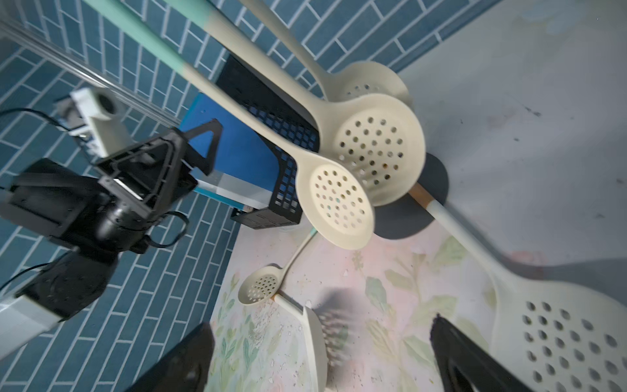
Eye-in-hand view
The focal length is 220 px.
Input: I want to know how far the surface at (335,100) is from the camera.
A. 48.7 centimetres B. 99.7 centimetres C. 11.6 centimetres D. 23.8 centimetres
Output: D
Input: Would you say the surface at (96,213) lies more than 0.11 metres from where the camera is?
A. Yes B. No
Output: A
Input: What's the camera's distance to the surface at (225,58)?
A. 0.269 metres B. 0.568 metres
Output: B
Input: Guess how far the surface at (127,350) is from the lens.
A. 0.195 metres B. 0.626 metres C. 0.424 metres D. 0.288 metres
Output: B
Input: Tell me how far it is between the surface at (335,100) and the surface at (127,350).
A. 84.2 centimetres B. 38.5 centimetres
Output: A
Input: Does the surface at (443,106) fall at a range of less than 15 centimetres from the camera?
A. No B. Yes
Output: A
